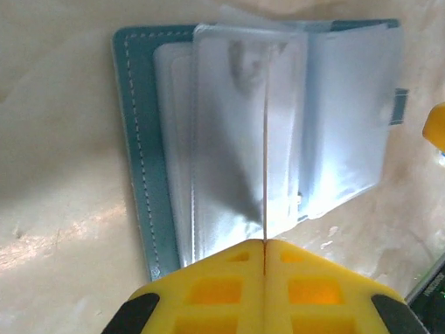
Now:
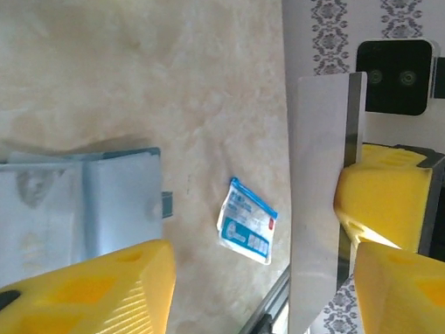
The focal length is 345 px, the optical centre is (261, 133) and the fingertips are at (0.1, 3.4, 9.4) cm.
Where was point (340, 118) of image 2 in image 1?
out of view
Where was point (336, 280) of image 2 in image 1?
out of view
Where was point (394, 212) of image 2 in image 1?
out of view
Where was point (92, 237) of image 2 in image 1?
[311, 145]
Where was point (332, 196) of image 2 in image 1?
out of view
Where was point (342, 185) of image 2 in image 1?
out of view
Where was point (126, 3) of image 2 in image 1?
out of view
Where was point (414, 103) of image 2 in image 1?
out of view
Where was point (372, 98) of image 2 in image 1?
out of view
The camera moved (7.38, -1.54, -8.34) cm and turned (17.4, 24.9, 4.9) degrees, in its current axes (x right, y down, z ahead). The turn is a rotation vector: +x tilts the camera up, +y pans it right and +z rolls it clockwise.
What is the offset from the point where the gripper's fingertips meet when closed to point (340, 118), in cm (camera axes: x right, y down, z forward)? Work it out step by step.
Match in image 1: out of view, so can't triangulate
Depth ≈ 11.7 cm
Right of the camera = (x − centre x) × depth / focal length = (340 − 261) × 11.7 / 345 = 2.7 cm
Down from the camera = (y − centre y) × depth / focal length = (118 − 133) × 11.7 / 345 = -0.5 cm
Offset = (right, down, depth) − fingertips = (2.7, -0.5, 11.7) − (0.1, 3.4, 9.4) = (2.6, -3.9, 2.3) cm
Between the fingers? no
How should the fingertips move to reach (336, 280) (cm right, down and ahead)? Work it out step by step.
Match in image 1: out of view, so can't triangulate
Depth ≈ 12.8 cm
Right of the camera = (x − centre x) × depth / focal length = (336 − 261) × 12.8 / 345 = 2.8 cm
Down from the camera = (y − centre y) × depth / focal length = (280 − 133) × 12.8 / 345 = 5.5 cm
Offset = (right, down, depth) − fingertips = (2.8, 5.5, 12.8) − (0.1, 3.4, 9.4) = (2.7, 2.1, 3.4) cm
Between the fingers? no
